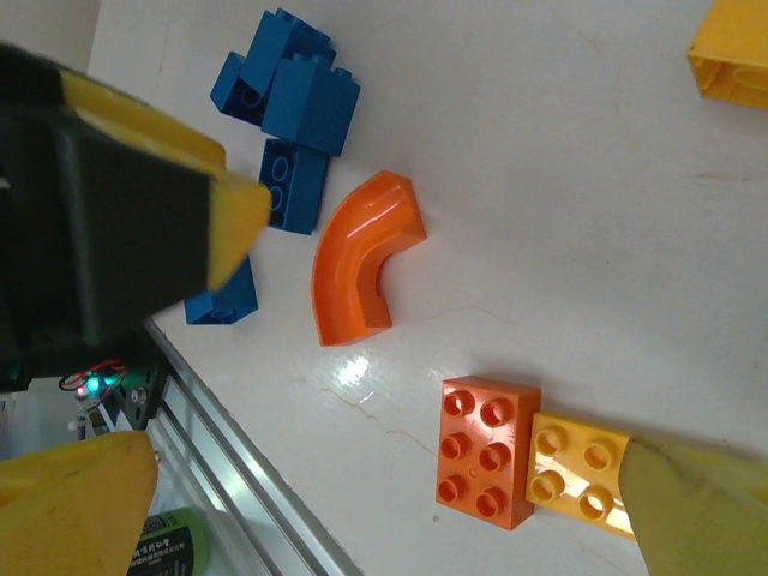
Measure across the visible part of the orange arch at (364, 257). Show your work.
True span ≈ 8.8 cm
Edge pixels: (330, 346), (398, 174)
Span in the image = √((398 - 330)² + (346 - 174)²) = 185 px
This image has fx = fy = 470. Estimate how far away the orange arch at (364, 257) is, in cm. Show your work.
Depth = focal length × true span / span in the image = 470 × 8.8 / 185 = 22.4 cm
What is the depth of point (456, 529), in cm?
19.6
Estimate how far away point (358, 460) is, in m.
0.234
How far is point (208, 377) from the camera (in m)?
0.330
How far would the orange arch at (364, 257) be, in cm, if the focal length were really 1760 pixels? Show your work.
Depth = focal length × true span / span in the image = 1760 × 8.8 / 185 = 83.7 cm
